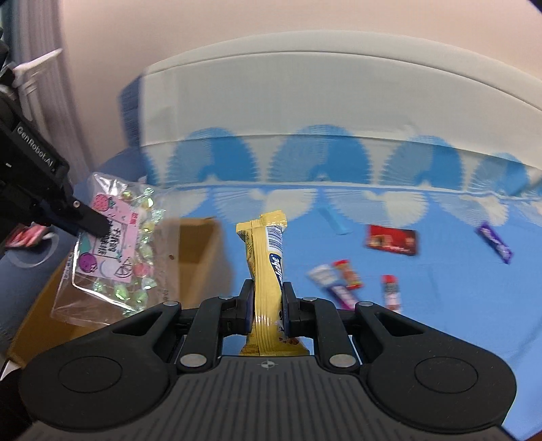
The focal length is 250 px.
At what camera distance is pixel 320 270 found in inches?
17.60

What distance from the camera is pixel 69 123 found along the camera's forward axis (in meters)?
0.753

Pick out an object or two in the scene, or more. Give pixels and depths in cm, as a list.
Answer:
- upright yellow foil snack bar (266,258): 14.3 cm
- blue fan-patterned cloth (423,305): 34.8 cm

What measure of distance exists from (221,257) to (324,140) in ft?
1.314

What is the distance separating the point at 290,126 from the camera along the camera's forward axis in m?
0.595

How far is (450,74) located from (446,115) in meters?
0.123

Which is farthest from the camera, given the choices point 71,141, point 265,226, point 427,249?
point 71,141

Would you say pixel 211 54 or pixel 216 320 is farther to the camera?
pixel 211 54

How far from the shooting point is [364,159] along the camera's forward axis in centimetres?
60.3

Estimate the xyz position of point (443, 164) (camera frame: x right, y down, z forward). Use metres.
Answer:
(0.478, -0.174, 0.560)

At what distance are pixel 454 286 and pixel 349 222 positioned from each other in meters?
0.269

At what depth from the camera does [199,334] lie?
6.9 cm

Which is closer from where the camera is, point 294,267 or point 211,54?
point 294,267

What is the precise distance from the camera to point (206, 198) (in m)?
0.685

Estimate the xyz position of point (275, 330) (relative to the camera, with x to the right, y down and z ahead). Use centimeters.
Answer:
(0.3, 4.7, 11.1)

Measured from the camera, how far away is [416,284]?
15.19 inches

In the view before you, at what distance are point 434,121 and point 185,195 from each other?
0.721 metres

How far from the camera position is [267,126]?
0.604 metres
